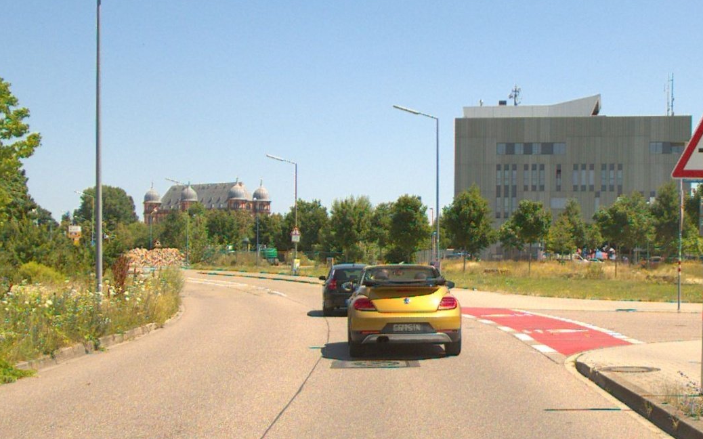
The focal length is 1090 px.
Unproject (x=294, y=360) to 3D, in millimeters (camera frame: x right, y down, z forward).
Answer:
(-854, 2034, 16527)

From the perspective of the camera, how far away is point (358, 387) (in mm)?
12959

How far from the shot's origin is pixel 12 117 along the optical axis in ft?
89.6

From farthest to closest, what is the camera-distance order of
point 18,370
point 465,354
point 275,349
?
point 275,349
point 465,354
point 18,370

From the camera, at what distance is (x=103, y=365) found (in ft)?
53.9

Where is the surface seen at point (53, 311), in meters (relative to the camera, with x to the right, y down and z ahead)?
(-4.93, 1.45, 18.41)

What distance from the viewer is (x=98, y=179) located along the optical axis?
26013 millimetres

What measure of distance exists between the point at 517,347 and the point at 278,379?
553 cm

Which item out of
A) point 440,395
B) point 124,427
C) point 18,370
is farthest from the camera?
point 18,370

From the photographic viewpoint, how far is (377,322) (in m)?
16.4

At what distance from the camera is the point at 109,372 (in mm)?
15424

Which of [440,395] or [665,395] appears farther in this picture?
[440,395]

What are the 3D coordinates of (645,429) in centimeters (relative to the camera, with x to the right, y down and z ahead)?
(260, 177, 949)

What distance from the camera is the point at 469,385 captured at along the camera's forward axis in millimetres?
12966

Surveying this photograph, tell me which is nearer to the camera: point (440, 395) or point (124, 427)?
point (124, 427)

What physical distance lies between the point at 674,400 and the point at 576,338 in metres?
9.80

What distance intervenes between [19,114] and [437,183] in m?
32.0

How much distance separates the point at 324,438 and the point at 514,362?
22.1ft

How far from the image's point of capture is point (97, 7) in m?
26.1

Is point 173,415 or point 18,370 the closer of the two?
point 173,415

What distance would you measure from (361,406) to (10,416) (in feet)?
11.5

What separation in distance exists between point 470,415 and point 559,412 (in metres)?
0.89

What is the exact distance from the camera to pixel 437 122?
187ft
